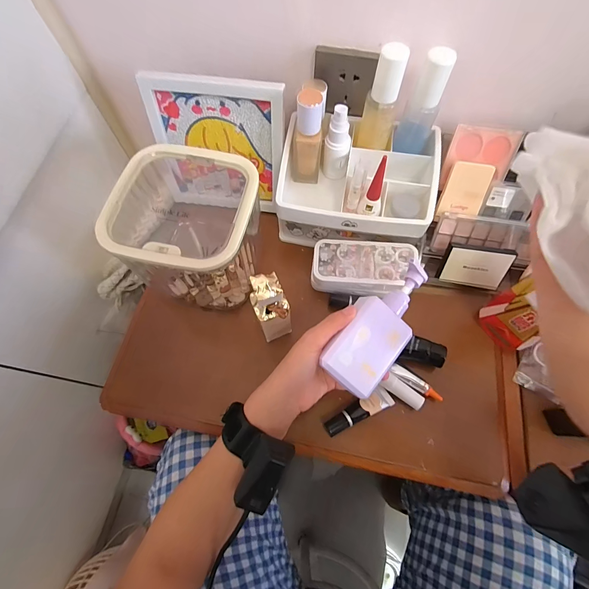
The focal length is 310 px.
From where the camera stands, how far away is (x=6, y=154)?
346mm

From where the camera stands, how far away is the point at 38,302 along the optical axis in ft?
1.344

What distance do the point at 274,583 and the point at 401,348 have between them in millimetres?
336

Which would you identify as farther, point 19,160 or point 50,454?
point 50,454

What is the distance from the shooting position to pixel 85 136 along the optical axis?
460 mm

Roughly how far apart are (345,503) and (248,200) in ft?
2.462

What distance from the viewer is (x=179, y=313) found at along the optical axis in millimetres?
423

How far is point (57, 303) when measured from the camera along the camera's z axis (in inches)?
17.35

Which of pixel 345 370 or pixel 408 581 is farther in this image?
pixel 408 581

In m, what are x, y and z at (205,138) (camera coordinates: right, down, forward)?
(-0.122, -0.214, 0.423)

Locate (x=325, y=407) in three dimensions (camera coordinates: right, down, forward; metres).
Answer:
(0.038, 0.138, 0.376)

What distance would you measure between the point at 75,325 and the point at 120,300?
8.8 cm

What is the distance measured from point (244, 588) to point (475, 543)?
0.266 m

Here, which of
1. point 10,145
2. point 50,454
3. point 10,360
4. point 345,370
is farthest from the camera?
point 50,454

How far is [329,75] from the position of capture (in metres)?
0.377

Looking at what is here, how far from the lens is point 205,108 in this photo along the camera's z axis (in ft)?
1.285

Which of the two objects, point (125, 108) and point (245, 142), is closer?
point (245, 142)

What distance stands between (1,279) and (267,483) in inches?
14.24

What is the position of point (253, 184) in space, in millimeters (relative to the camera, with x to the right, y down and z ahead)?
(-45, -120, 336)

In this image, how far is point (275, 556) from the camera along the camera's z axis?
1.294 feet

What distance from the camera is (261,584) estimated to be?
36.7 centimetres

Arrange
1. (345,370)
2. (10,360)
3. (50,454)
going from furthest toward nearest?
(50,454)
(10,360)
(345,370)

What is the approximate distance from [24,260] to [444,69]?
51.9 cm
